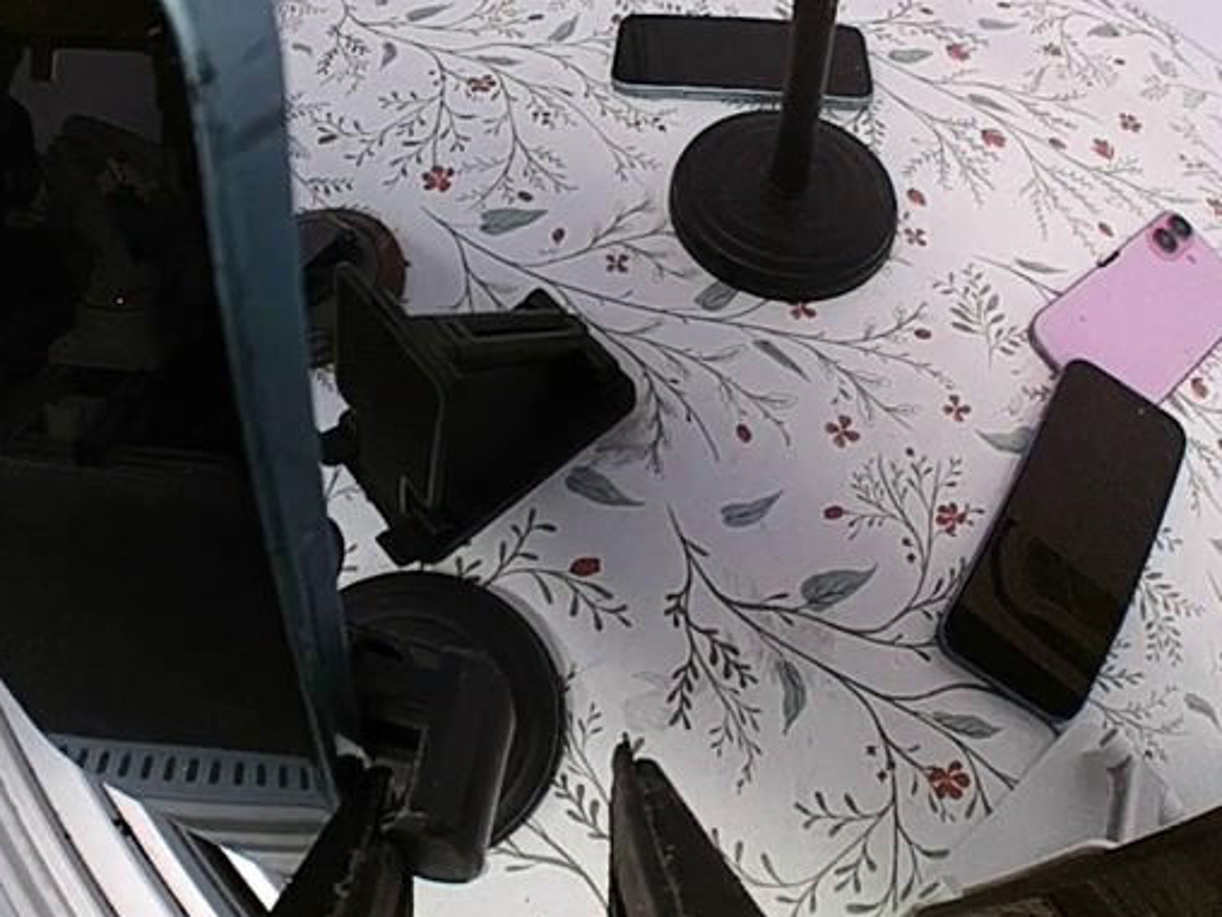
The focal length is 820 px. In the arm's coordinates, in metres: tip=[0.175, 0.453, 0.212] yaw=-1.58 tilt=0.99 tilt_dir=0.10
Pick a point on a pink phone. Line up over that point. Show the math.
Pink phone: at (1151, 311)
Where the gripper would land: (505, 797)
Gap right in the image ≈ 0.286 m
Gap up in the image ≈ 0.177 m
Image right, in the arm's axes = (cos(yaw), sin(yaw)) = (cos(-1.58), sin(-1.58)) = (-0.009, -1.000)
Image up, in the arm's axes = (-sin(yaw), cos(yaw)) = (1.000, -0.009)
Move = gap right × image right + gap up × image up = 0.286 × (-0.009, -1.000) + 0.177 × (1.000, -0.009) = (0.174, -0.288) m
Goal = tip + move = (0.175, 0.453) + (0.174, -0.288) = (0.349, 0.165) m
Length of the move = √(0.174² + (-0.288)²) = 0.336 m
Already lined up (within 0.02 m)? 0.336 ≥ 0.02, so no
